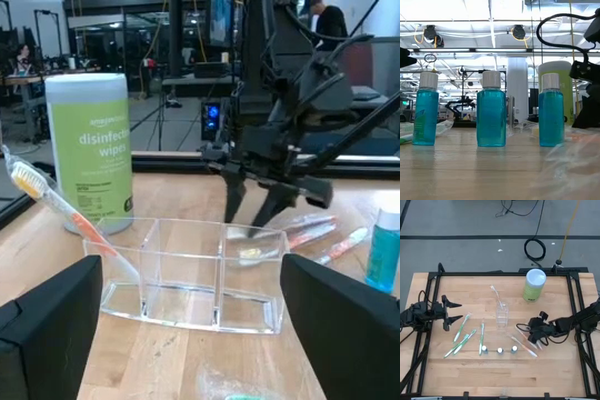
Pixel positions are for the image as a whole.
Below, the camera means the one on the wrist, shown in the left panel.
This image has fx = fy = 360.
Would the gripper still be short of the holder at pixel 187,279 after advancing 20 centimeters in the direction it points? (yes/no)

Yes

